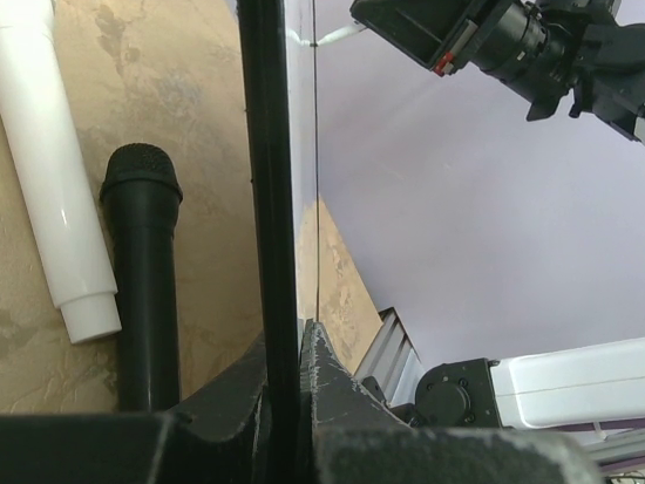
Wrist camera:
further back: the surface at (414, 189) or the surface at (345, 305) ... The surface at (414, 189).
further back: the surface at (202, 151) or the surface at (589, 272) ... The surface at (589, 272).
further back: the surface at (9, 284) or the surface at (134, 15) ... The surface at (134, 15).
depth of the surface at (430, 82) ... 24 in.
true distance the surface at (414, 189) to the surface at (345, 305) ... 8 in.
